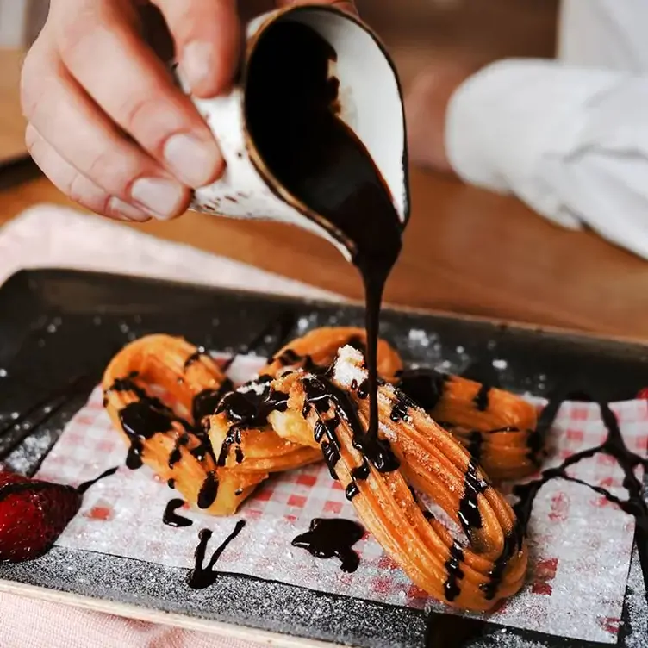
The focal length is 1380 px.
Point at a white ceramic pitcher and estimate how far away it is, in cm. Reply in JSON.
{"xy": [356, 110], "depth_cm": 38.5}
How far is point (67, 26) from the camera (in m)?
0.39
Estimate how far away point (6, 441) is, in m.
0.52
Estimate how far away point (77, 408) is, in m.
0.54
